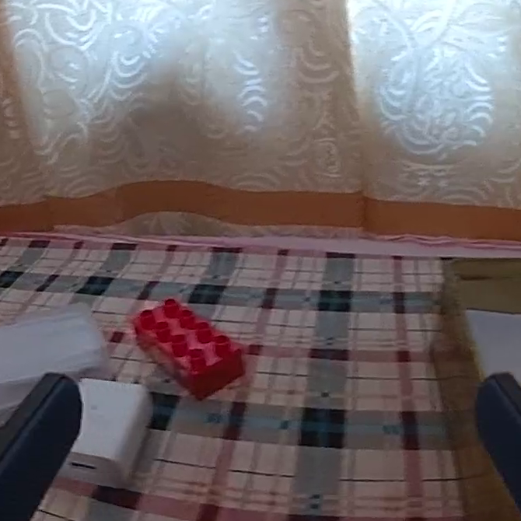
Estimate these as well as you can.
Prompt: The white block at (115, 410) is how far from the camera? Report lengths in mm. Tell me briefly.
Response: The white block at (115, 410) is at a depth of 193 mm.

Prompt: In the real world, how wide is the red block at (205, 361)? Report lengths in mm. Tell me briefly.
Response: Width-wise, the red block at (205, 361) comes in at 34 mm.

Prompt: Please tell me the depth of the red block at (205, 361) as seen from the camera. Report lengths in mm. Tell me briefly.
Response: Along the camera's viewing axis, the red block at (205, 361) is 227 mm out.

